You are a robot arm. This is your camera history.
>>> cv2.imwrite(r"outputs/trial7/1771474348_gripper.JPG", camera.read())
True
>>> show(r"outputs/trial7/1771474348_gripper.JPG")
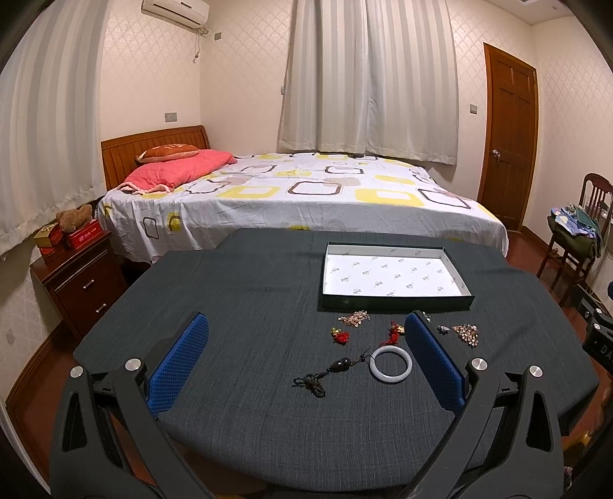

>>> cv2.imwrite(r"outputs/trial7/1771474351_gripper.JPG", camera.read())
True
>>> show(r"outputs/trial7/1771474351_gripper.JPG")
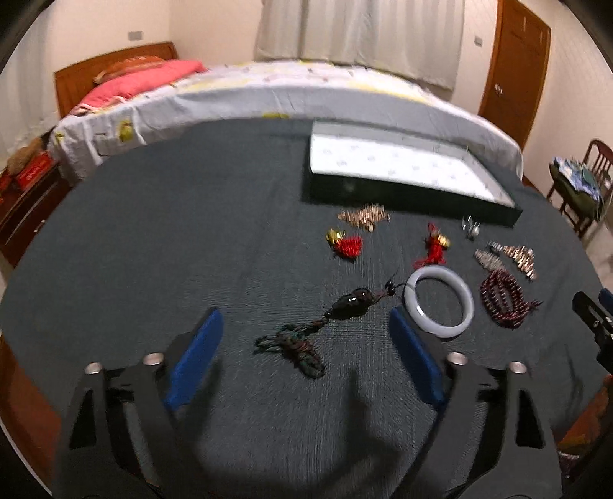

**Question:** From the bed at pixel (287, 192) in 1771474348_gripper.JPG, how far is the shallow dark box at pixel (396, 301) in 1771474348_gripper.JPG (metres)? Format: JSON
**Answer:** {"value_m": 0.679}

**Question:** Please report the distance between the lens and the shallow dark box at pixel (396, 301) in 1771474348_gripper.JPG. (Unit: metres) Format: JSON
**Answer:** {"value_m": 0.420}

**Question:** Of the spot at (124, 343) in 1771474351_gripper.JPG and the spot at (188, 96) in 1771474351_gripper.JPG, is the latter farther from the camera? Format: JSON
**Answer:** {"value": true}

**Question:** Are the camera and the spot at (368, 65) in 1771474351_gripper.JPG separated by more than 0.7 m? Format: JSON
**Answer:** {"value": true}

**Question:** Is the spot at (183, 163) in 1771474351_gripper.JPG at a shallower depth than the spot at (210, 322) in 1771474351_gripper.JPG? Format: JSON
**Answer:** {"value": false}

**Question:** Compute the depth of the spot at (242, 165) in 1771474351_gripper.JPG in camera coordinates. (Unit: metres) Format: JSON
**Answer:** {"value_m": 0.322}

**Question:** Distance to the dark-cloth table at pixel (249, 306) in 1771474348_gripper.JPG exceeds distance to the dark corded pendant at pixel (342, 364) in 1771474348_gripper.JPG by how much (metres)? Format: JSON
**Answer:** {"value_m": 0.124}

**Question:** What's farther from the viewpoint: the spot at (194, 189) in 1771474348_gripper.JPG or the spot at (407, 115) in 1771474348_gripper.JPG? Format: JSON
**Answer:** {"value": "spot at (407, 115) in 1771474348_gripper.JPG"}

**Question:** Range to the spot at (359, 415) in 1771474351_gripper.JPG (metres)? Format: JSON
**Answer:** {"value_m": 0.122}

